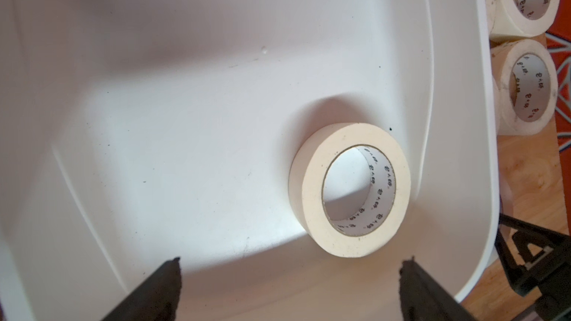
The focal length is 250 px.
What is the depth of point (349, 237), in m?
0.227
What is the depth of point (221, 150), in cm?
22.5
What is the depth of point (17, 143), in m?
0.125
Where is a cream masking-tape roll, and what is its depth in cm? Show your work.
Location: (353, 236)
Opposite edges: (349, 123), (349, 257)
Apparent size = 257 - 123 = 134 px
Physical size ≈ 11.4 cm
Depth = focal length * physical size / apparent size = 250 * 11.4 / 134 = 21.3 cm
